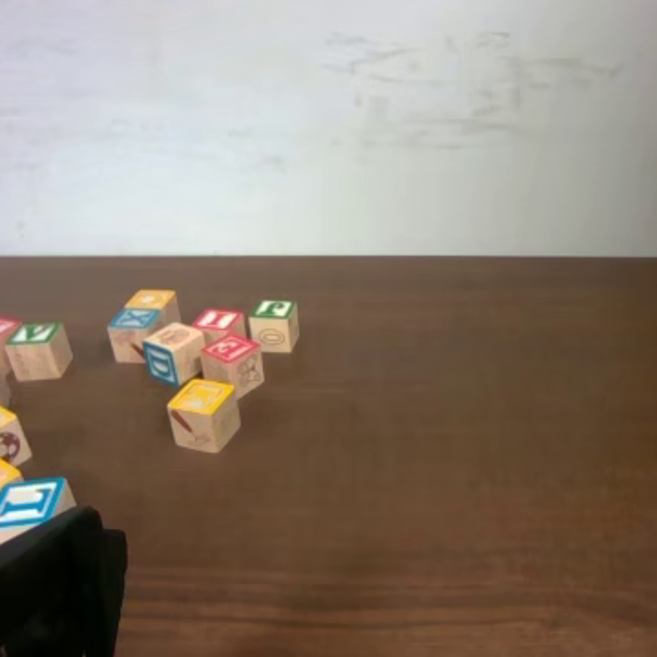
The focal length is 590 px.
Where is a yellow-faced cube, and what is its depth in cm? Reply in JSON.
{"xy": [203, 409], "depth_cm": 35.0}
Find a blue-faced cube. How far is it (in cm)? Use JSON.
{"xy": [31, 500], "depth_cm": 28.6}
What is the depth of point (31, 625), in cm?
7.7
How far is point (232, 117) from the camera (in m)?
0.56
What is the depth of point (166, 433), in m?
0.38
